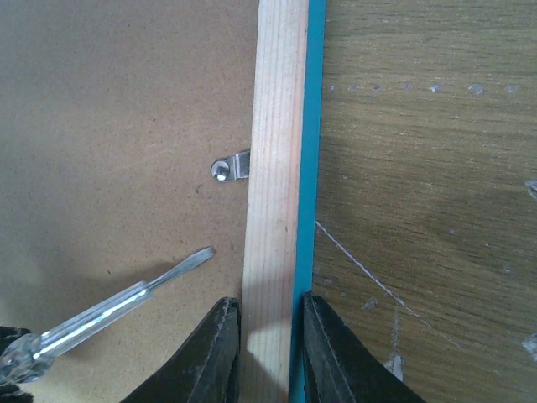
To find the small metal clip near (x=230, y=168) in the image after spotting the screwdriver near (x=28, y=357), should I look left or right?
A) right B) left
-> A) right
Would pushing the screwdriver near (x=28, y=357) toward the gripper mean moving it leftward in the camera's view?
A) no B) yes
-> A) no
